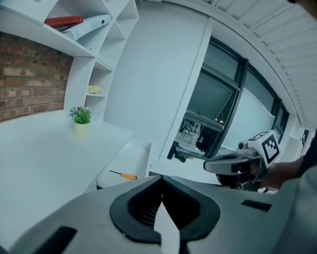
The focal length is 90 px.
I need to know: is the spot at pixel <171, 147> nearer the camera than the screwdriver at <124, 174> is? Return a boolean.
false
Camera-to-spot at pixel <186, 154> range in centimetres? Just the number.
153.9
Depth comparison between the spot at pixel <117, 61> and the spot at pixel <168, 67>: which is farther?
spot at pixel <168, 67>
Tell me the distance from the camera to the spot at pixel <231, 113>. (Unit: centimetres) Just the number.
136.1
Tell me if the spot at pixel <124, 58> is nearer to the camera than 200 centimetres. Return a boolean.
true
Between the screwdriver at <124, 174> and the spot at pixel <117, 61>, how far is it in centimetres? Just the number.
96.1
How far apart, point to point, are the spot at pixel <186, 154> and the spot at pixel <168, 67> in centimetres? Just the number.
139.7
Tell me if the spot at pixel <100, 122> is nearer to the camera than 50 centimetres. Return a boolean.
false
